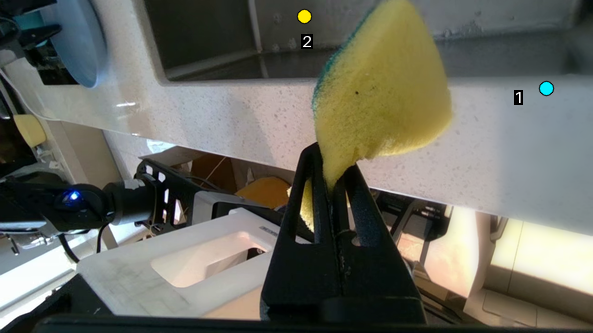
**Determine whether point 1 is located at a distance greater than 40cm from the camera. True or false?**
false

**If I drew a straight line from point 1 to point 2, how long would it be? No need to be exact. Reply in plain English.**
The vector from point 1 to point 2 has a length of 42cm.

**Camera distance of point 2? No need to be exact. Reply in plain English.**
The z-distance from the camera to point 2 is 52cm.

